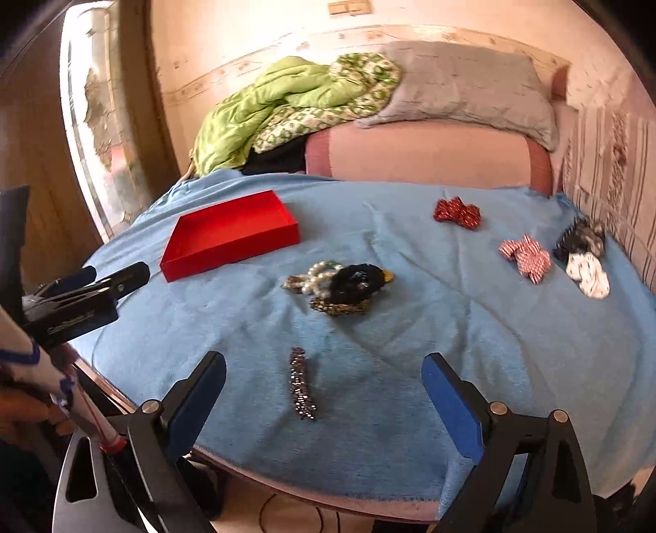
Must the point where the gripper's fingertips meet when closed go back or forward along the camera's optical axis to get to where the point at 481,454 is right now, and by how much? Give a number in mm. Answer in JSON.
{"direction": "back", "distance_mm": 78}

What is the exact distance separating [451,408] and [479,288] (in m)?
0.24

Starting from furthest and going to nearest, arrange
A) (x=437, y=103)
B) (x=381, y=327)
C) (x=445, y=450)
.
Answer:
(x=437, y=103) → (x=381, y=327) → (x=445, y=450)

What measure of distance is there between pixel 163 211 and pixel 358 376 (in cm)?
78.1

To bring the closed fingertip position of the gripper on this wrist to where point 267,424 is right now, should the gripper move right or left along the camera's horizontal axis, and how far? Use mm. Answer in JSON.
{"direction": "left", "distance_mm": 46}

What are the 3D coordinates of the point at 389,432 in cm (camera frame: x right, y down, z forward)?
(4.9, 11.2, 15.9)

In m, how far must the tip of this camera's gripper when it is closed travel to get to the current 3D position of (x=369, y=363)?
0.08

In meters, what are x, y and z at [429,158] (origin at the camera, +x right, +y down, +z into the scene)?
(0.301, -0.353, 0.608)

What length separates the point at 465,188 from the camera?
56.2cm

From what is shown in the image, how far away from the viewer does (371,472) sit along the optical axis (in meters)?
0.14

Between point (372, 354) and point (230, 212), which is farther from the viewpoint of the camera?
point (230, 212)

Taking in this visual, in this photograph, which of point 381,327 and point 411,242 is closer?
point 381,327

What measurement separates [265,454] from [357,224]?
1.264ft

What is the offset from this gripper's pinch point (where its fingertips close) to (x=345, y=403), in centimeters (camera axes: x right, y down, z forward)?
(1.6, 5.8, 5.2)

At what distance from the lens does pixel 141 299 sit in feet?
1.07

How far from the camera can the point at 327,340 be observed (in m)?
0.22

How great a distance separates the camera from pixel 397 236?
0.39m

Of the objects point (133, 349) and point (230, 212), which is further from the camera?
point (230, 212)

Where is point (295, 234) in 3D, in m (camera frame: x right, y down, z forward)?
(-0.045, -0.077, 0.396)

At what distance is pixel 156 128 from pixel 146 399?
1.38 meters

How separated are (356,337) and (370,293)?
5.0cm

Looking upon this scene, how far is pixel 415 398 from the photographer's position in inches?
6.61

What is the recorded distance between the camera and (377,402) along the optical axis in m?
0.17

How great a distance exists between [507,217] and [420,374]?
0.42 meters

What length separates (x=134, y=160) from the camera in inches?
34.55

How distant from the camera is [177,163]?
44.54 inches

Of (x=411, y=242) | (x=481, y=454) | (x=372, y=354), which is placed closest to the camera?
(x=481, y=454)
